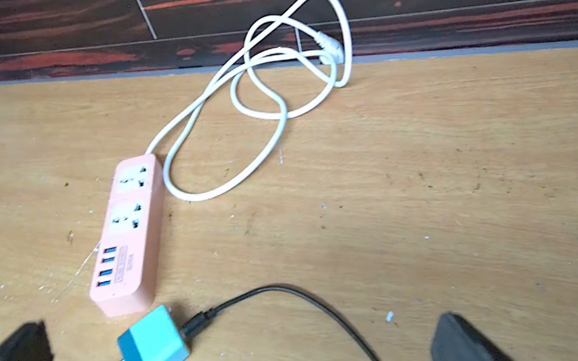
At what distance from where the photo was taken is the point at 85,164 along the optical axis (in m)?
0.501

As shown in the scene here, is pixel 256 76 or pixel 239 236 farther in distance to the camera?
pixel 256 76

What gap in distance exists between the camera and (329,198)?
41.6 cm

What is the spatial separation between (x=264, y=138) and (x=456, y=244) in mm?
219

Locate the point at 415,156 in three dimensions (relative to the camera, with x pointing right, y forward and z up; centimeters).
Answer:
(12.5, 43.2, 2.7)

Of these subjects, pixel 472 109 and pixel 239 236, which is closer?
pixel 239 236

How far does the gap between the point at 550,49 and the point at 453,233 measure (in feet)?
0.876

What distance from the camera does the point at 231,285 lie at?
37.6 cm

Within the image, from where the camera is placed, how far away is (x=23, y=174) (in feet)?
1.682

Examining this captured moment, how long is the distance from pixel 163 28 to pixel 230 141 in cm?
22.0

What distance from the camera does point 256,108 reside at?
511 millimetres

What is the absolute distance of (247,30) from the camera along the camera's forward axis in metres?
0.549

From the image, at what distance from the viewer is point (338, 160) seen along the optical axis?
1.452ft

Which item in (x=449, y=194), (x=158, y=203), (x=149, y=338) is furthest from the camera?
(x=158, y=203)

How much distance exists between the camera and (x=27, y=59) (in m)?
0.645

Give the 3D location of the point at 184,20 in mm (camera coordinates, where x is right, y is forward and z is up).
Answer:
(-153, 549, 219)

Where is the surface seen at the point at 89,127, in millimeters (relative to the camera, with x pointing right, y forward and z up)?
(-293, 549, 72)

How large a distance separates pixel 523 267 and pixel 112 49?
1.932 ft

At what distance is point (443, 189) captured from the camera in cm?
40.4

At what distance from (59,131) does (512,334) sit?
22.52 inches

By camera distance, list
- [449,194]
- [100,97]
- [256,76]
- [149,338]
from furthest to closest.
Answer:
[100,97], [256,76], [449,194], [149,338]

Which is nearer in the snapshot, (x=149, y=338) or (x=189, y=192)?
(x=149, y=338)

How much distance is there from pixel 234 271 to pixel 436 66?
1.096 feet
